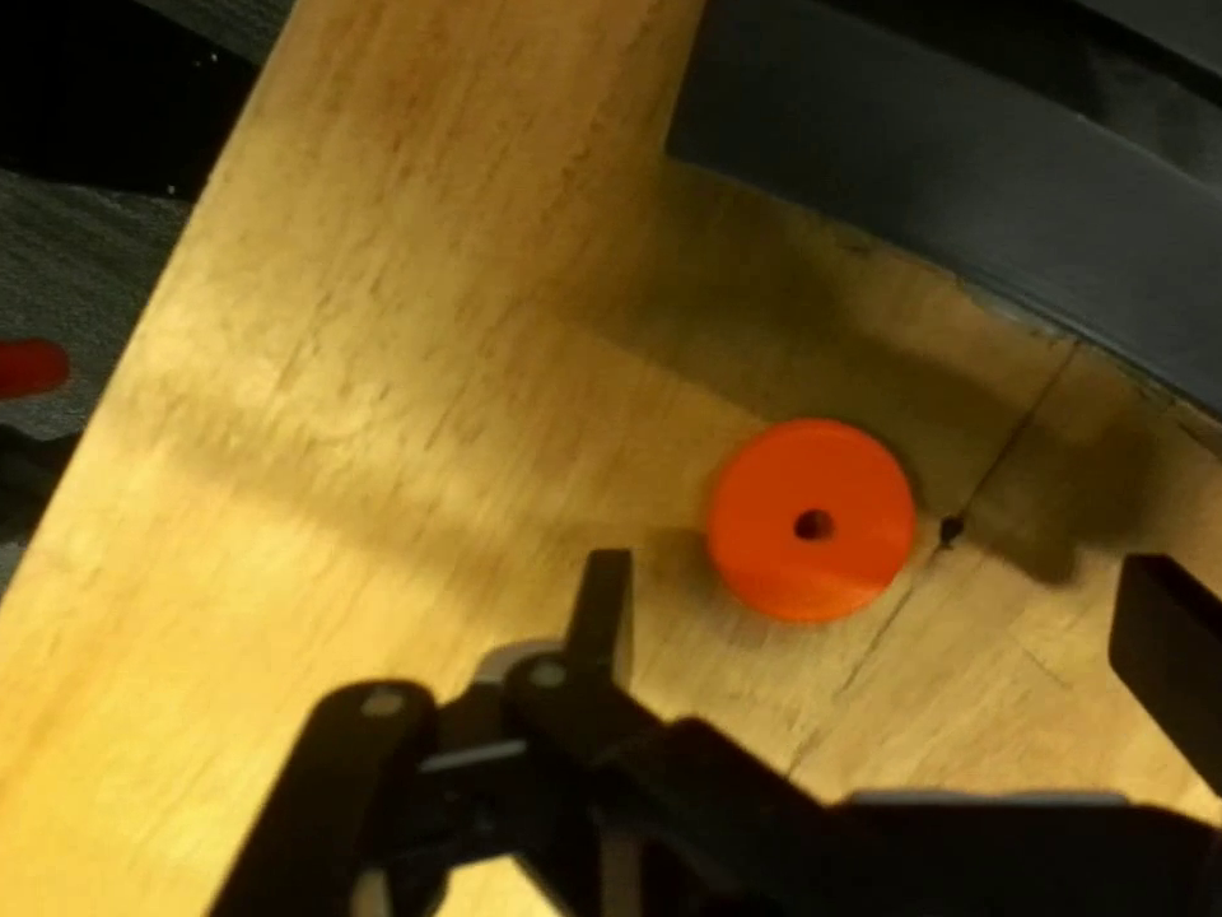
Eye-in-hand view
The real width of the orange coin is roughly 37 mm.
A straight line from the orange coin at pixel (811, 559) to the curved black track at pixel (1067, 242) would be 68 mm long.
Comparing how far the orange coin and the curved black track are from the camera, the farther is the orange coin.
